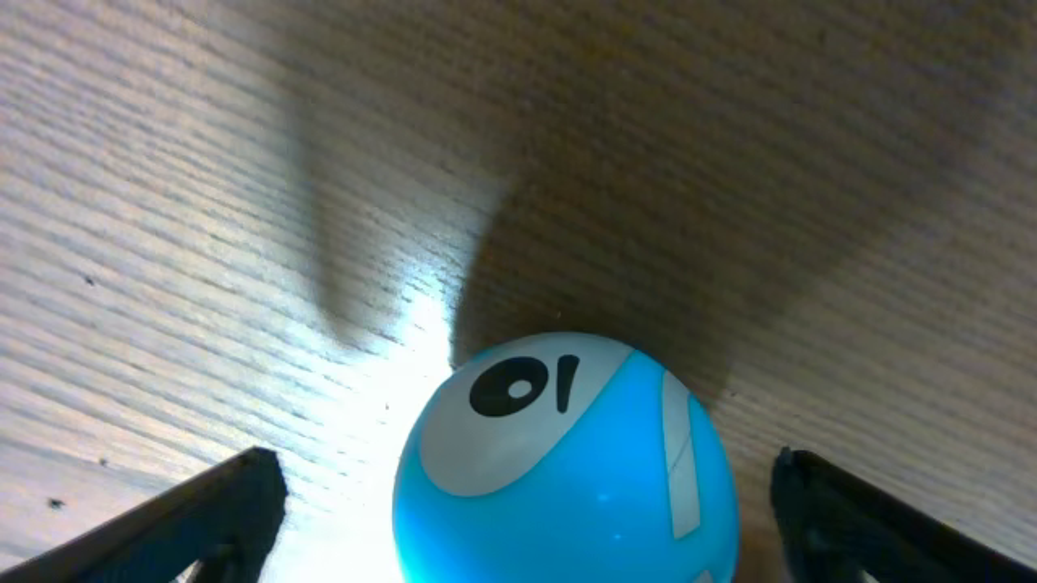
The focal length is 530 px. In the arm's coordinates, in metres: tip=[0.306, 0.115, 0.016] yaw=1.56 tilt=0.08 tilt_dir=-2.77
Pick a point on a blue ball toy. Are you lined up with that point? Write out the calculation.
Blue ball toy: pixel (567, 480)
Spot straight below the gripper: (522, 390)
Offset right in the picture ≈ 0.008 m
Offset up in the picture ≈ 0.016 m (measured parallel to the ground, though from here the point appears below the landing spot)
Picture right, in the arm's axes = (cos(yaw), sin(yaw)) = (cos(1.56), sin(1.56)) = (0.011, 1.000)
Picture up, in the arm's axes = (-sin(yaw), cos(yaw)) = (-1.000, 0.011)
Move = offset right × picture right + offset up × picture up = 0.008 × (0.011, 1.000) + 0.016 × (-1.000, 0.011) = (-0.016, 0.008) m
New position = tip + move = (0.306, 0.115) + (-0.016, 0.008) = (0.290, 0.123) m
Length of the move = √((-0.016)² + 0.008²) = 0.018 m
Lined up (within 0.02 m)? 0.018 < 0.02, so yes
